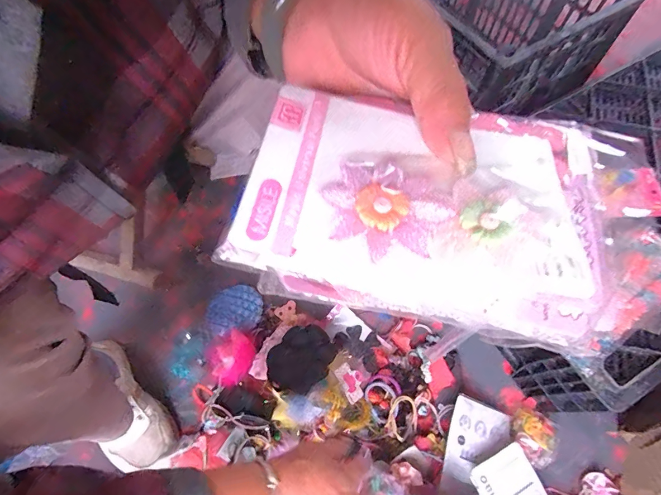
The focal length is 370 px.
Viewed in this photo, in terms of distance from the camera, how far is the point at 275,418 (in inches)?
21.40

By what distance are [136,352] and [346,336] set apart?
0.36m

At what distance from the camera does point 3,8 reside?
12.5cm

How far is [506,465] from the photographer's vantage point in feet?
1.72

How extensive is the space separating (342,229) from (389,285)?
0.03 metres

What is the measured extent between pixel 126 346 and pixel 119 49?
0.57m

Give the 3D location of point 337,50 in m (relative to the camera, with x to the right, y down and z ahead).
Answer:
(0.003, -0.094, 0.178)

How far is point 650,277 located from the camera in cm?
45.5

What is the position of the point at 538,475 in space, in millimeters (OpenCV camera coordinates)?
(293, 321, 530)

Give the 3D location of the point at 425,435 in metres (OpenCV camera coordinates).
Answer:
(0.143, 0.283, 0.565)

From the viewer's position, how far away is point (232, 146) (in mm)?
392

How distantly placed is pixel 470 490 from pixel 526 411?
15.6cm

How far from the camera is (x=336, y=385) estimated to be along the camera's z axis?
0.56m

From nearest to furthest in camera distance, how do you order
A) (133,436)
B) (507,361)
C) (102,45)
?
(102,45) < (133,436) < (507,361)

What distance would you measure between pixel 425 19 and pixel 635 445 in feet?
1.84

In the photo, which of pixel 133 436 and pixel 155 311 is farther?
pixel 155 311

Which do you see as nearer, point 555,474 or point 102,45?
point 102,45

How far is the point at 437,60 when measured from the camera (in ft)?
0.51

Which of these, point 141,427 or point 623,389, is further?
point 141,427

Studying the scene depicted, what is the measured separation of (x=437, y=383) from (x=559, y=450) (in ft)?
0.64

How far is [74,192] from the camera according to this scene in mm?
205

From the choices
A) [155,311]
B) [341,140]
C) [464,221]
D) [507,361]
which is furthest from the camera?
[155,311]

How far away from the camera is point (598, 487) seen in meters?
0.54
